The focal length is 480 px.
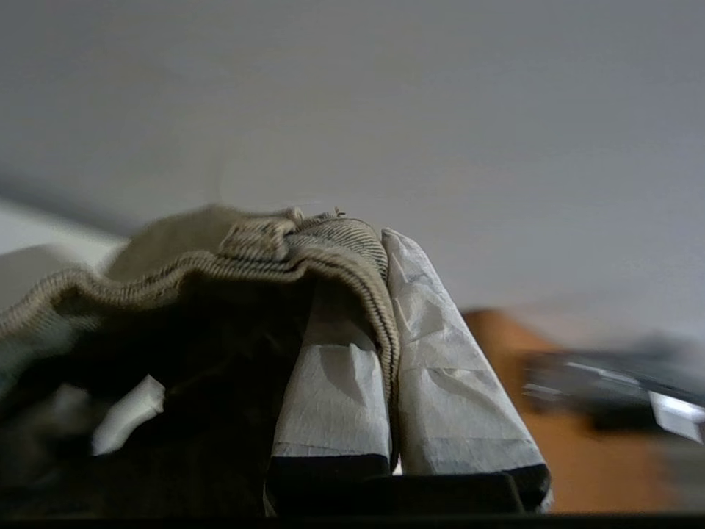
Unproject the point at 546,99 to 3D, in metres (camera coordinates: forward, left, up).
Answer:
(0.331, -0.130, 0.111)

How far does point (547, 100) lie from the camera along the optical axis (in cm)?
33.1

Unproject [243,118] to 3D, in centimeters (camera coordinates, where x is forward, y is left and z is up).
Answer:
(33.1, 7.6, 10.1)

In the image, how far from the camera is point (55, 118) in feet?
1.030

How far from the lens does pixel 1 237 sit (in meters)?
0.352

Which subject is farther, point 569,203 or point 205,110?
point 569,203

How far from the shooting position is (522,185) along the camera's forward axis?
41.9 cm

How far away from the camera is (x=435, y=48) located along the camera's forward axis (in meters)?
0.288

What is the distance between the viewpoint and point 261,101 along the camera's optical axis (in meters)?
0.319

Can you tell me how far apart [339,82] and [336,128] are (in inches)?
1.66

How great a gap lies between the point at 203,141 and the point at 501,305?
0.478 meters

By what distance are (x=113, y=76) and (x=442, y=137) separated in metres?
0.226

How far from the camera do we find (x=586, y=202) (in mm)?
444

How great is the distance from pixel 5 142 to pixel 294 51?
0.218 m

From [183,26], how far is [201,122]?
0.074 m

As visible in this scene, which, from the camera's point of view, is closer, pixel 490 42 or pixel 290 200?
pixel 490 42

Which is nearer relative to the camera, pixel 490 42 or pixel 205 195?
pixel 490 42

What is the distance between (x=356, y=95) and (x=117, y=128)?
0.550 ft

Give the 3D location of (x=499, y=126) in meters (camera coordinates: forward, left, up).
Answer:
(0.353, -0.105, 0.099)

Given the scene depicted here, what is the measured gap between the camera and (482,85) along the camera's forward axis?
0.318 meters

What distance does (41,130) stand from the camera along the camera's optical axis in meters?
0.322
